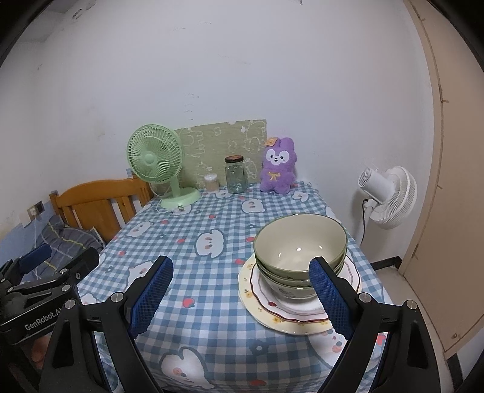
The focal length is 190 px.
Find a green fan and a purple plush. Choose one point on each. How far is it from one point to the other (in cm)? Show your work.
Green fan: at (155, 149), depth ~ 53.1 cm
Purple plush: at (278, 176), depth ~ 67.5 cm
Offset in the image plane ~ 41.8 cm
Depth offset = 67.5 - 53.1 = 14.4 cm
Straight-line distance = sqrt(offset in the image plane**2 + depth offset**2) = sqrt(41.8**2 + 14.4**2) = 44.2 cm
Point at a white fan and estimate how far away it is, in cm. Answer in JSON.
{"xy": [390, 190], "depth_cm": 58.4}
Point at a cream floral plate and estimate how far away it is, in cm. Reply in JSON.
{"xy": [281, 314], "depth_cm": 21.3}
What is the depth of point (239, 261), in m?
0.392
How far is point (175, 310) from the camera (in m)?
0.283
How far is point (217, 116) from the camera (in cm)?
69.3
